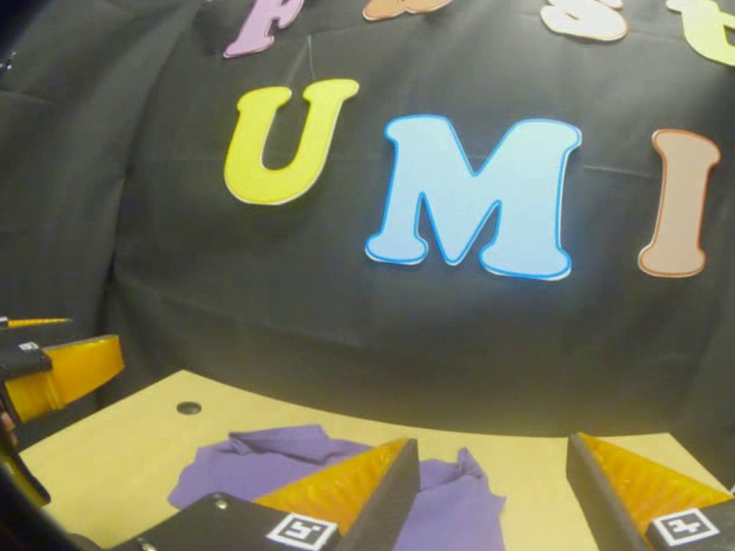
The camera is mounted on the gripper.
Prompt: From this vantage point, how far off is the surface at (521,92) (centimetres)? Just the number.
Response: 56.2

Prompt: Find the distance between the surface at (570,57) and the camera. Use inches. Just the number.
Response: 20.6

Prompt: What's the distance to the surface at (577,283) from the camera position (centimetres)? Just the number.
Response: 54.1

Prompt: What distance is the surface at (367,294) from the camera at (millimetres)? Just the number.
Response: 676

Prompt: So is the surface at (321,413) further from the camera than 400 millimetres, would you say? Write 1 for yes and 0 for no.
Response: 1

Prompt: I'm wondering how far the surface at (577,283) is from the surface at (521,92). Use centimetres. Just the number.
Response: 41.3

